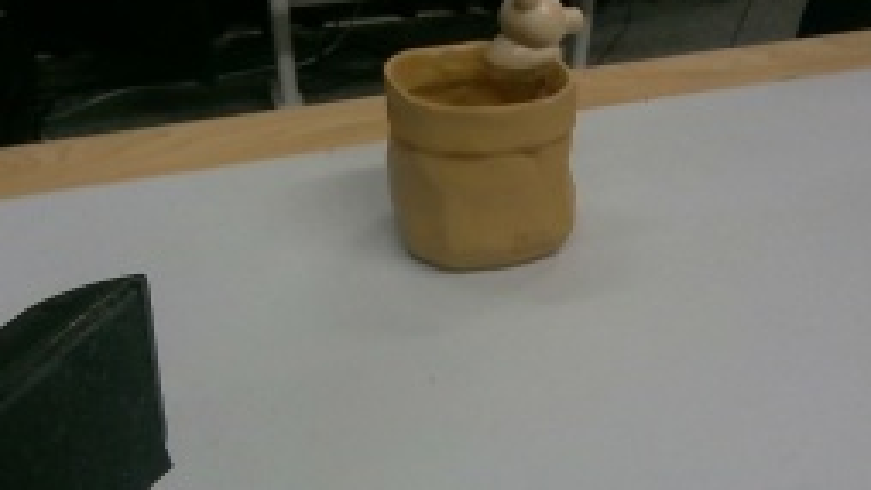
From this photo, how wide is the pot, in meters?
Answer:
about 0.074 m
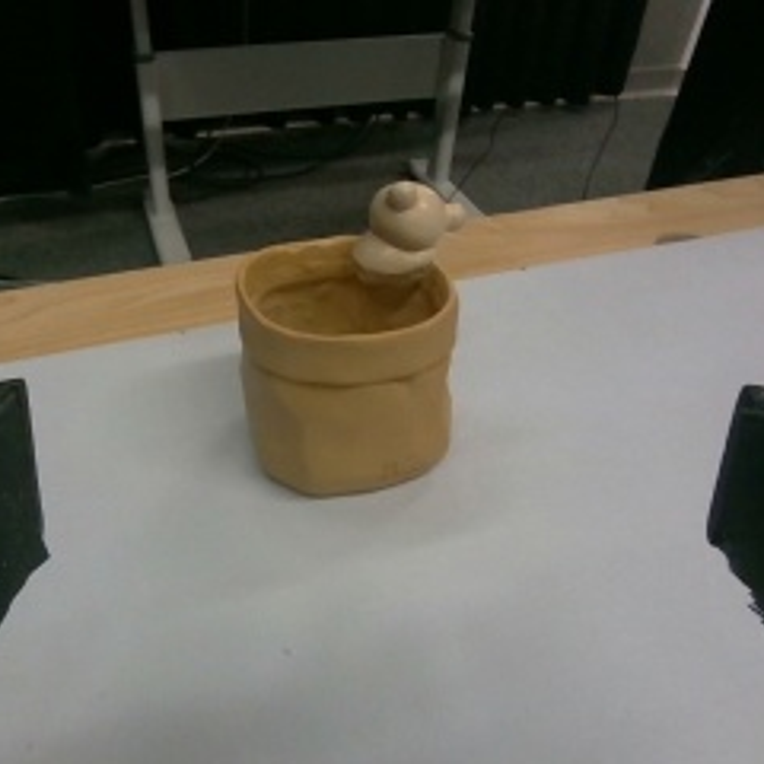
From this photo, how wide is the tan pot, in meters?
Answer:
about 0.072 m
